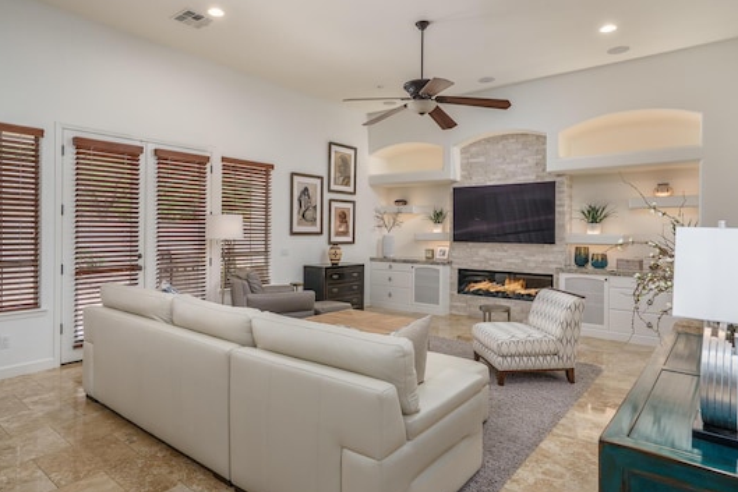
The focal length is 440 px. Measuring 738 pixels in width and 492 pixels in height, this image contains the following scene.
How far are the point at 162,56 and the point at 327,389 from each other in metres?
4.66

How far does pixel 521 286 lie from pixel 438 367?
4358 millimetres

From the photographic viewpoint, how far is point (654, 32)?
183 inches

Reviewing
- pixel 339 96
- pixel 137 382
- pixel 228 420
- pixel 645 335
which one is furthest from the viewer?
pixel 339 96

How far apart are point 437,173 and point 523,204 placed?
1.43 m

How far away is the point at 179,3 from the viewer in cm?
396

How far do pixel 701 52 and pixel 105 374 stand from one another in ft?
21.9

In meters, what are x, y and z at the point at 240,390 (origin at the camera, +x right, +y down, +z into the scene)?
(-0.64, 0.72, 2.22)

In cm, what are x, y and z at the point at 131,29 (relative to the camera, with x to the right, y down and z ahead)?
(-253, -230, 453)

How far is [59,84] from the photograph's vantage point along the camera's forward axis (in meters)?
4.14

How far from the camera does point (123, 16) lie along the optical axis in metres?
4.20

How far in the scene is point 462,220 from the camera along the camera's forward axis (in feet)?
23.4

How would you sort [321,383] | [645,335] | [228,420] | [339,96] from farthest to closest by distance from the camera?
[339,96], [645,335], [228,420], [321,383]

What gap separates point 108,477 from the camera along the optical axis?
241 centimetres

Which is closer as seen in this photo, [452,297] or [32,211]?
[32,211]

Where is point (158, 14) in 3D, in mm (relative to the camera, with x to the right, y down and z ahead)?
(-2065, -2267, 4173)

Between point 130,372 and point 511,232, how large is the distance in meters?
5.34

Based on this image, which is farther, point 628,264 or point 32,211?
point 628,264

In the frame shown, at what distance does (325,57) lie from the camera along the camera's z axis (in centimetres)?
529

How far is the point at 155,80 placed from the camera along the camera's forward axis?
16.0 feet

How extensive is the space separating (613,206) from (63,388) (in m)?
6.60

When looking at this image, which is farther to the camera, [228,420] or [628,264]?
[628,264]

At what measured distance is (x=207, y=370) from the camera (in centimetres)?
239
